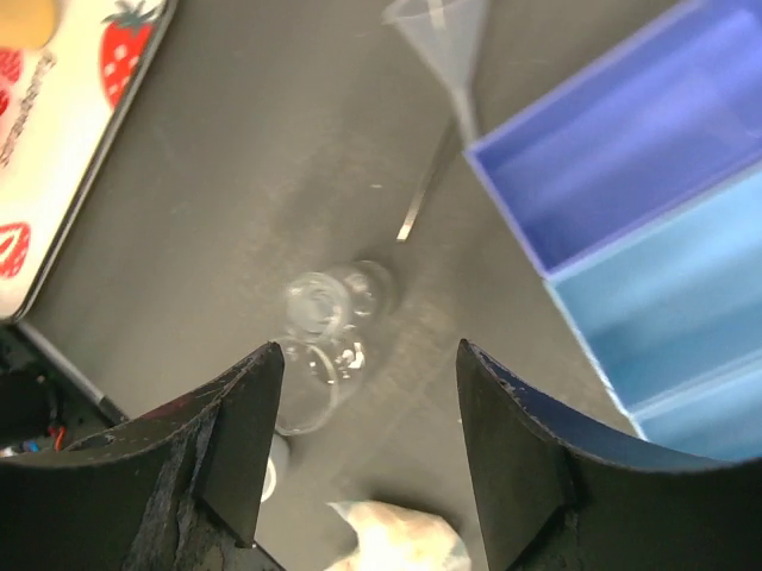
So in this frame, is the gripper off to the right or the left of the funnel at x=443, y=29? left
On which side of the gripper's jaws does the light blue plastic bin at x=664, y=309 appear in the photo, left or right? right
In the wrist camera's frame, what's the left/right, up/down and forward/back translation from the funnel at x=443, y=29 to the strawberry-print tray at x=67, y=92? left by 30.0 cm, down by 0.1 cm, forward by 9.1 cm
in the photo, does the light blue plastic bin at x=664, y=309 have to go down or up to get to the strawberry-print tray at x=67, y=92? up
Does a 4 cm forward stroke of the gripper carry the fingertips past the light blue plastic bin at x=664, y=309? no
